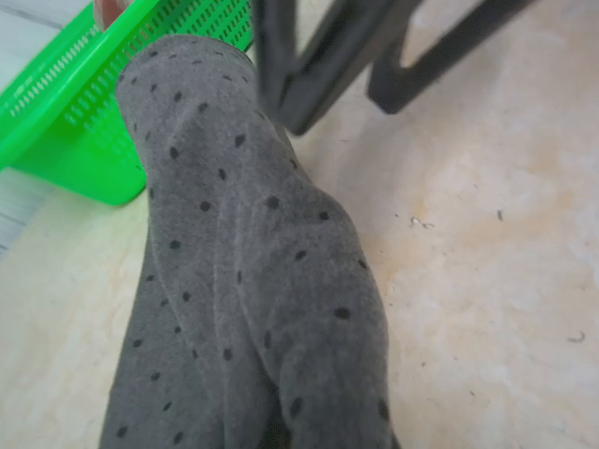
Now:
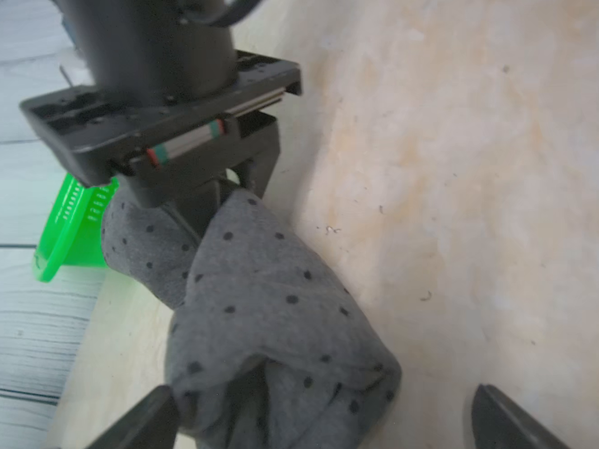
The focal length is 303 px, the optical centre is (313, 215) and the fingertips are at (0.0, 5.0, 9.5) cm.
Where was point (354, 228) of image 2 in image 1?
[457, 229]
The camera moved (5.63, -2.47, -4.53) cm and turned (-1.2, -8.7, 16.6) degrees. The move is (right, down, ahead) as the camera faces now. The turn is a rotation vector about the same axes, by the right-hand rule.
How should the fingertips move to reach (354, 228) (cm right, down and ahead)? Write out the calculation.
In image 1: (457, 229)
Lens distortion: small
With the camera's turn undone = (457, 229) rotated by (1.2, 8.7, -16.6) degrees = (515, 171)
Parallax in x = 515 − 354 = 161 px
Pixels from centre = 515 − 313 = 202 px
Depth = (focal length × move right − pixels from centre × move ahead) / parallax = (303 × 5.63 − 202 × (-4.53)) / 161 = (1705.89 − (-915.06)) / 161 = 2620.95 / 161 = 16.3 cm
Right of the camera = (x − centre x) × depth / focal length = (354 − 313) × 16.3 / 303 = 2.2 cm
Down from the camera = (y − centre y) × depth / focal length = (228 − 215) × 16.3 / 303 = 0.7 cm
Offset = (right, down, depth) − fingertips = (2.2, 0.7, 16.3) − (0.0, 5.0, 9.5) = (2.2, -4.3, 6.8) cm
Between the fingers? no
